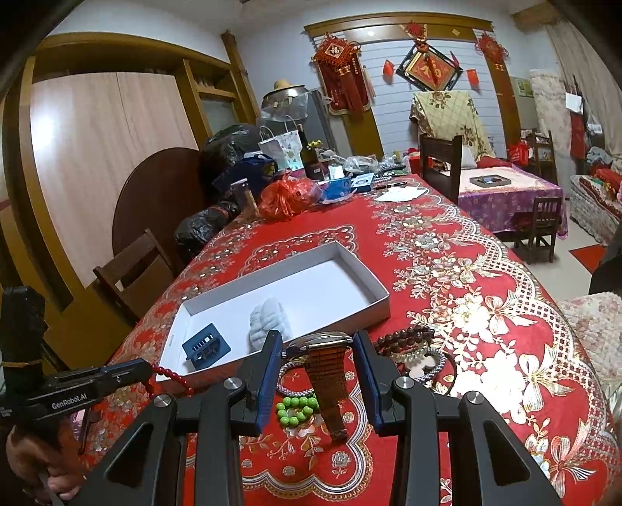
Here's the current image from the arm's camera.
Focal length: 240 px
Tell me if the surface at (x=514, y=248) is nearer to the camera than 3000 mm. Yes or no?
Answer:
Yes.
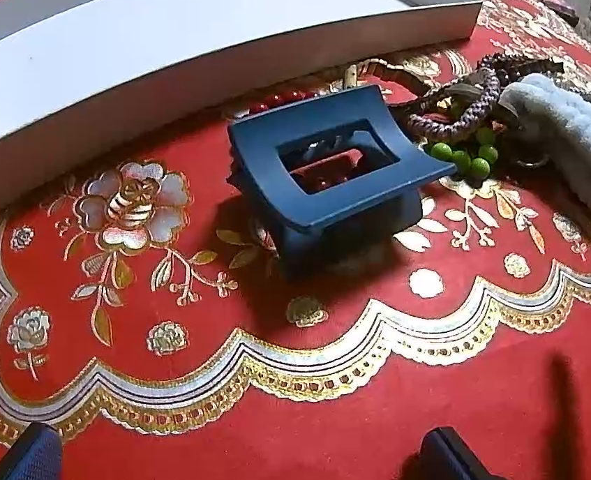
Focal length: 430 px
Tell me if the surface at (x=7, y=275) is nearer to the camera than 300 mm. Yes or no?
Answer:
Yes.
